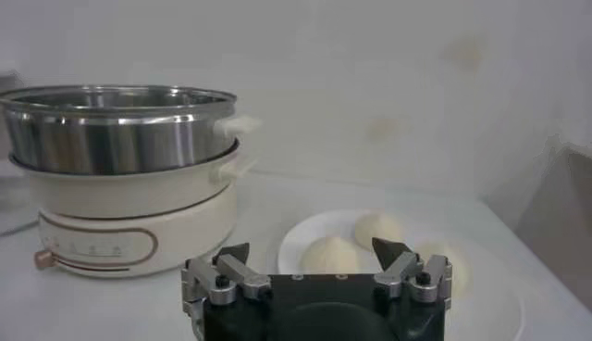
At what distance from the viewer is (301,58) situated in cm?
69.7

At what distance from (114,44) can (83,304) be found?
0.67 meters

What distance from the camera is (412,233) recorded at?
546 millimetres

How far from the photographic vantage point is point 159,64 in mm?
764

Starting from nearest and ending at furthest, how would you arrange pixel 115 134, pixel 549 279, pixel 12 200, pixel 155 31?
pixel 115 134 < pixel 549 279 < pixel 12 200 < pixel 155 31

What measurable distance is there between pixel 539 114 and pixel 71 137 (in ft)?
2.73

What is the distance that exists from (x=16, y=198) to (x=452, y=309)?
2.596 feet

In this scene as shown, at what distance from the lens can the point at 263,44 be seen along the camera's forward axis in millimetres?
704

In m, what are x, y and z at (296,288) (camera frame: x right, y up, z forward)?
(-0.001, -0.057, 0.154)

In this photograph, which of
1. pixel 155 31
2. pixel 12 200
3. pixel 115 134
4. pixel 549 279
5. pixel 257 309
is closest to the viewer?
pixel 257 309

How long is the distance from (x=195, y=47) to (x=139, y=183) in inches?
19.79

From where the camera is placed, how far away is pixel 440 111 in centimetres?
68.1

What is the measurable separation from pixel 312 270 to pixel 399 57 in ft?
1.65

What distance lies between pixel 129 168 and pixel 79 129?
0.199ft

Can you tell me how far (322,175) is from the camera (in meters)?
0.77

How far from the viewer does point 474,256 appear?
0.47 meters

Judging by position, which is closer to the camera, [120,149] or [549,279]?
[120,149]

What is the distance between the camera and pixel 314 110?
728 millimetres

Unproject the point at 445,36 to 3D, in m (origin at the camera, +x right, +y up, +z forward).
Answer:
(0.309, 0.293, 0.635)

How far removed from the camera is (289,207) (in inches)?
24.68

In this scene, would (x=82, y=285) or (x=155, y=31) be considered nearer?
(x=82, y=285)

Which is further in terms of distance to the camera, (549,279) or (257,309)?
(549,279)

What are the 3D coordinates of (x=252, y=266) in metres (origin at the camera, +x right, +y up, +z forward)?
(-0.067, -0.130, 0.441)
